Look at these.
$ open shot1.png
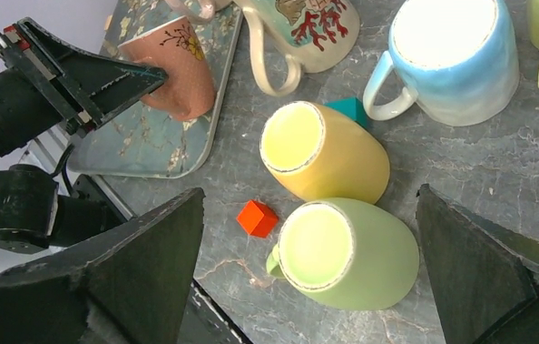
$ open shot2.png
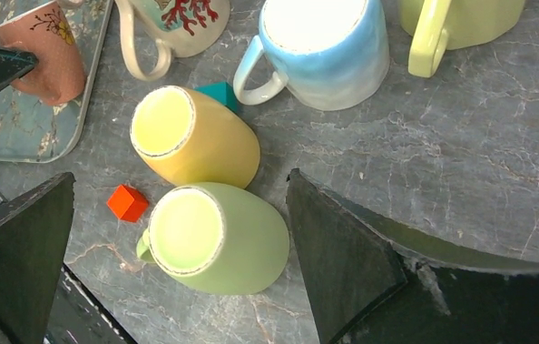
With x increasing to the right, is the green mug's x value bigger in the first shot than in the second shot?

yes

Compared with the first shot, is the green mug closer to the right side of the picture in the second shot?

no

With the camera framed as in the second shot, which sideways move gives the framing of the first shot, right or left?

left

